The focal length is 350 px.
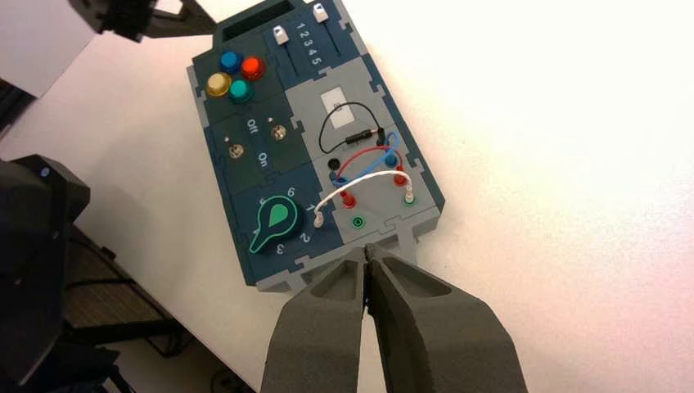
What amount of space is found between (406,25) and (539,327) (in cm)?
43.4

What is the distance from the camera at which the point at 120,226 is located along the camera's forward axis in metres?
0.507

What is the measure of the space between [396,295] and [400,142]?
0.292 metres

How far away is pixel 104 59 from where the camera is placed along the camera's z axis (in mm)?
611

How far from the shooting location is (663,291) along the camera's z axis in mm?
361

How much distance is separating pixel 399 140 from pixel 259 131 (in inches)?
6.36

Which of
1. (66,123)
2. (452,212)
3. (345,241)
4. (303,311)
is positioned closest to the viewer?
(303,311)

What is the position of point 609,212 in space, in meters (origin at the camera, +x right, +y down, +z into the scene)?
(0.299, 0.021, 0.392)

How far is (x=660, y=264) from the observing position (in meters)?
0.369

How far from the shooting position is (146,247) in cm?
48.9

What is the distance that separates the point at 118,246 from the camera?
498 millimetres

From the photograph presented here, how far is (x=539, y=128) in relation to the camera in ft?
1.423

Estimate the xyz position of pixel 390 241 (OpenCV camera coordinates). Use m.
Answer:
(0.046, 0.048, 0.354)

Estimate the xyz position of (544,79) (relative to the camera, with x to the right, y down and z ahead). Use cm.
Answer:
(25.9, -14.9, 45.0)

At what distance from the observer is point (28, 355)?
1.141 ft

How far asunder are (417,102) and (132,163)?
0.438m

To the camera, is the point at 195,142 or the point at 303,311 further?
the point at 195,142

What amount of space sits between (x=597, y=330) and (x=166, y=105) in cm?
65.0

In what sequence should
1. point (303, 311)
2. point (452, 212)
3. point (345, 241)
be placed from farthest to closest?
point (452, 212)
point (345, 241)
point (303, 311)

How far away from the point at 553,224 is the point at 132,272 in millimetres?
549

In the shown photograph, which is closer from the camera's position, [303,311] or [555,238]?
[303,311]

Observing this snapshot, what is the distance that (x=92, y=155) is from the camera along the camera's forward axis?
555 millimetres

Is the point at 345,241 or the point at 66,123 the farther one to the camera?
the point at 66,123
